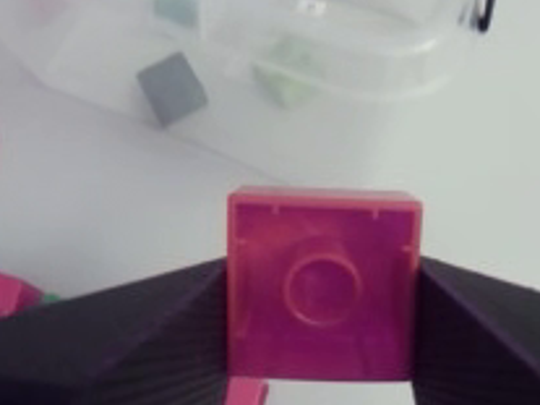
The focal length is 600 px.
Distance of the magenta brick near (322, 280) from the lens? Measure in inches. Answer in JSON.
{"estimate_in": 3.8}
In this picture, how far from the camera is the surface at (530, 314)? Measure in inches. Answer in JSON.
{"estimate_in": 2.5}
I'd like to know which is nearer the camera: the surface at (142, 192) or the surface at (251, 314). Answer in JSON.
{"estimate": "surface at (251, 314)"}
